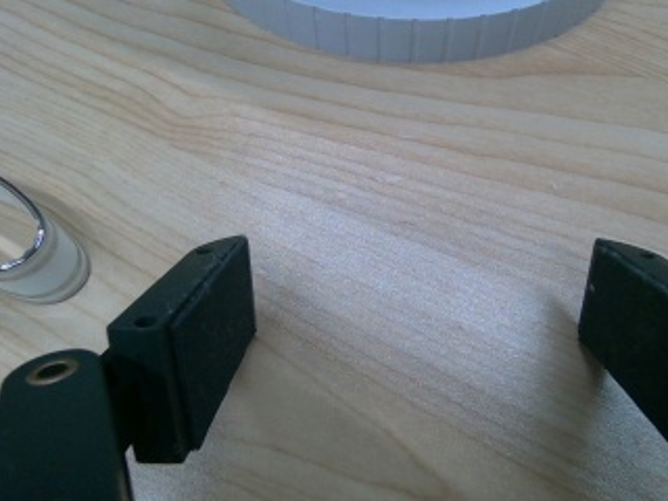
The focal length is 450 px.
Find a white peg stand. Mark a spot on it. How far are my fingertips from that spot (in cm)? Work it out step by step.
Where the fingertips would meet: pixel (416, 285), depth ≈ 11.2 cm
White peg stand: pixel (374, 30), depth ≈ 13.5 cm
Forward = object depth − fingertip depth = 13.5 − 11.2 = 2.3 cm
Right of the fingertips ≈ -1.1 cm
Down from the fingertips ≈ -7.4 cm
Total distance = √(forward² + right² + down²) = √(2.3² + (-1.1)² + (-7.4)²) = 7.8 cm
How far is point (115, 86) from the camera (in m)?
0.138
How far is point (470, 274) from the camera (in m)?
0.109
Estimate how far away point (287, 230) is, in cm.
11.5
